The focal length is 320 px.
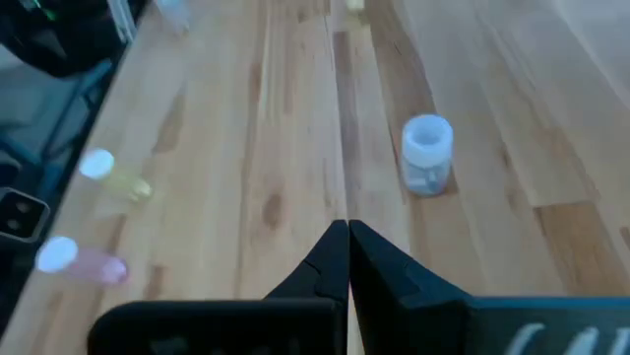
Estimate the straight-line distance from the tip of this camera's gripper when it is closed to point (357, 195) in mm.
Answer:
154

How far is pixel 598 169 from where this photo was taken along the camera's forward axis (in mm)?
225

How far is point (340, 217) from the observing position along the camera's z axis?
257 millimetres

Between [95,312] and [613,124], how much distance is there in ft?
1.45

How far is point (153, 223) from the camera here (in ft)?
0.99

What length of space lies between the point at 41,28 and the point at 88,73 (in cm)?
23.0

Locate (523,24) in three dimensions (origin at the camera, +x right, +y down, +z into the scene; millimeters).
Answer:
(196, -151, 307)

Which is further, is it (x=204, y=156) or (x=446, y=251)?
(x=204, y=156)

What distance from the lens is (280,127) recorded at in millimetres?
321

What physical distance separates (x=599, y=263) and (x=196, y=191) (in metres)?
0.32

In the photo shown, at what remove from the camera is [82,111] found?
0.43 m

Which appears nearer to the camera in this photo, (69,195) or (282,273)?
(282,273)

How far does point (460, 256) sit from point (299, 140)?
0.562ft

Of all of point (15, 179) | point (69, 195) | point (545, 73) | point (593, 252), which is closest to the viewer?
point (593, 252)

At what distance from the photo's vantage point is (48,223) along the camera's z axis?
32.4cm

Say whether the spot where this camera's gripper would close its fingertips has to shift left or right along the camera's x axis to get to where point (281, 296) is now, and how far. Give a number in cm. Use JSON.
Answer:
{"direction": "left", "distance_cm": 1.8}

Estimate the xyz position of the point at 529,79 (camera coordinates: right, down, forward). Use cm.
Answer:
(18.0, -8.7, 27.5)

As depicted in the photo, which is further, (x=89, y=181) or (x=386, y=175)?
(x=89, y=181)

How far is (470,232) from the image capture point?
8.92 inches

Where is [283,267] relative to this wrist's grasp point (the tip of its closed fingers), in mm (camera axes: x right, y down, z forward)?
(-41, 50, 139)

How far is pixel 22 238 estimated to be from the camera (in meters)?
0.30

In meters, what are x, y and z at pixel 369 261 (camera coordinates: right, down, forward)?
(0.011, 0.019, 0.075)

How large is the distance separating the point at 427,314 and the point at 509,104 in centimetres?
27.7

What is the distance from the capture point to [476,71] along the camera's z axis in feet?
0.96

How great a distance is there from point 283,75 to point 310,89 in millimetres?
43

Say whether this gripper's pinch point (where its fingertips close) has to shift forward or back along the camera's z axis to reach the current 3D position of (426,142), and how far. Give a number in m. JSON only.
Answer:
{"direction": "forward", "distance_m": 0.098}

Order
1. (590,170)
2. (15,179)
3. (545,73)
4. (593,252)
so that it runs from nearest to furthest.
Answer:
(593,252) < (590,170) < (545,73) < (15,179)
